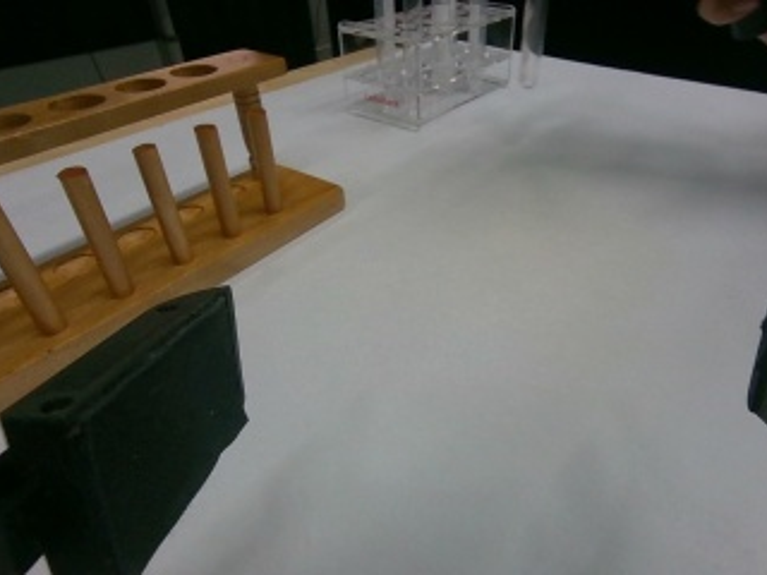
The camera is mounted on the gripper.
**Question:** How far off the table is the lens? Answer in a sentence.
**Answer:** The camera is at 16.2 cm.

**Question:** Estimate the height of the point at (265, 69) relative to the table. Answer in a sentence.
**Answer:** It's 8.3 cm up.

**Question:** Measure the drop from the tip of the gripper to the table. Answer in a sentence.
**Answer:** The tips are 8.7 cm up.

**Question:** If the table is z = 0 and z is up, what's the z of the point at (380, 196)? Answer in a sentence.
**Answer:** It's 0.0 cm up.

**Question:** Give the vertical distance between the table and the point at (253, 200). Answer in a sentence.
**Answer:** Its height is 1.5 cm.

